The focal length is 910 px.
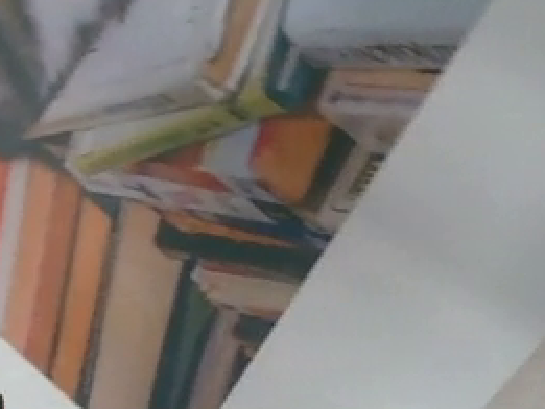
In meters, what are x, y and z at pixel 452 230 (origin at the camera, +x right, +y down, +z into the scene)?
(0.039, 0.006, 0.192)

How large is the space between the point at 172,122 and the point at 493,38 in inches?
3.15

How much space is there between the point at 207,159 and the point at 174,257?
1.14 inches

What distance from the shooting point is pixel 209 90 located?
21.3cm

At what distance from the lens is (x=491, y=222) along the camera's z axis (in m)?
0.19

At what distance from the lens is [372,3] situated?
0.19 meters

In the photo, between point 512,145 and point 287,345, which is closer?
point 512,145

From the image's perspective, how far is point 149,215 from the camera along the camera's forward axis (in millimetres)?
231

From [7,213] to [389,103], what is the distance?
119 mm

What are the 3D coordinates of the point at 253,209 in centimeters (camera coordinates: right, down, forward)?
(-0.4, 0.2, 21.5)

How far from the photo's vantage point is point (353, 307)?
209 millimetres

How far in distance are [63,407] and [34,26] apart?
0.11 metres

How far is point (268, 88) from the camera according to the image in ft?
0.67

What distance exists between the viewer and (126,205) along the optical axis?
23.3 cm

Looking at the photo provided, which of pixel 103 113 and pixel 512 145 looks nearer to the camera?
pixel 512 145

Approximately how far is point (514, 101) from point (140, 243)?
103 mm

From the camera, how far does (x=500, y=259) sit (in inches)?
7.44

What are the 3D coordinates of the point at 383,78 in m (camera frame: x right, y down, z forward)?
(0.023, -0.026, 0.192)

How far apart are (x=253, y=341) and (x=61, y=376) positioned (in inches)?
2.72

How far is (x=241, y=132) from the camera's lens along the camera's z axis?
0.694ft
